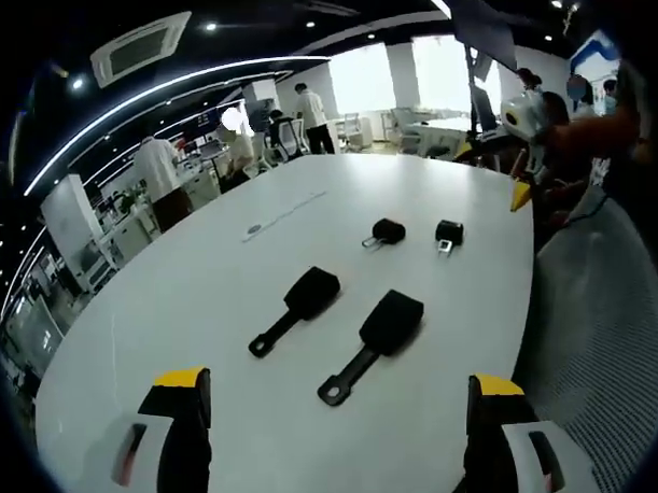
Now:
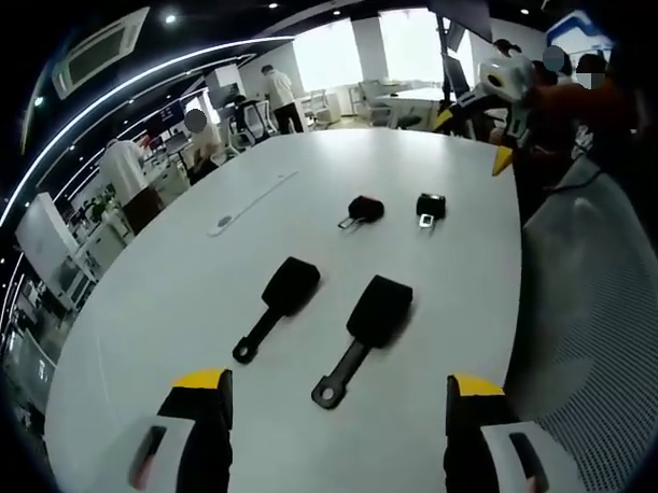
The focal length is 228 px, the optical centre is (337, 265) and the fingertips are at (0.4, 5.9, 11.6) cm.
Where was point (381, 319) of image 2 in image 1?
[391, 330]
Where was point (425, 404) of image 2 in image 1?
[433, 407]
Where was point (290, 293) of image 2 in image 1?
[310, 299]
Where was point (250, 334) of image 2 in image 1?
[268, 331]
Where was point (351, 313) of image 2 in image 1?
[364, 321]
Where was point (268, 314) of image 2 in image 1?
[287, 316]
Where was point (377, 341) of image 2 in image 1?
[385, 349]
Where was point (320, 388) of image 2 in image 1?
[327, 386]
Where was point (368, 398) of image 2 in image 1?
[372, 400]
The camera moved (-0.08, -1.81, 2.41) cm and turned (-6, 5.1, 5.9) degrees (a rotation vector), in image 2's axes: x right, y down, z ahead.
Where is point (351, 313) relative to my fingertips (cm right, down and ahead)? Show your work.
Same point in image 1: (364, 321)
Lens distortion: small
With the camera's turn undone = (364, 321) rotated by (6, -5.1, -5.9) degrees = (348, 294)
Disparity in y = 294 − 313 = -19 px
Pixels from centre = 294 − 265 = 29 px
Depth = (focal length × move down − pixels from centre × move ahead) ÷ disparity = (228 × (-1.81) − 29 × 2.41) ÷ (-19) = (-412.68 − 69.89) ÷ (-19) = -482.57 ÷ (-19) = 25.4 cm
Right of the camera = (x − centre x) × depth ÷ focal length = (351 − 337) × 25.4 ÷ 228 = 1.6 cm
Down from the camera = (y − centre y) × depth ÷ focal length = (313 − 265) × 25.4 ÷ 228 = 5.3 cm
From the fingertips = (right, down, depth) − fingertips = (1.6, 5.3, 25.4) − (0.4, 5.9, 11.6) = (1.2, -0.6, 13.8) cm
Would closing now pinch that exact spot? no
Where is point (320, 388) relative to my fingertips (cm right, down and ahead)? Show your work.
Same point in image 1: (327, 386)
Lens distortion: significant, but it mostly cancels in the depth
With the camera's turn undone = (327, 386) rotated by (6, -5.1, -5.9) degrees = (318, 359)
Disparity in y = 359 − 388 = -29 px
Pixels from centre = 359 − 265 = 94 px
Depth = (focal length × move down − pixels from centre × move ahead) ÷ disparity = (228 × (-1.81) − 94 × 2.41) ÷ (-29) = (-412.68 − 226.54) ÷ (-29) = -639.22 ÷ (-29) = 22.0 cm
Right of the camera ≈ -1.9 cm
Down from the camera ≈ 13.1 cm
From the fingertips = (right, down, depth) − fingertips = (-1.9, 13.1, 22.0) − (0.4, 5.9, 11.6) = (-2.3, 7.2, 10.4) cm
Would closing now pinch that exact spot? no
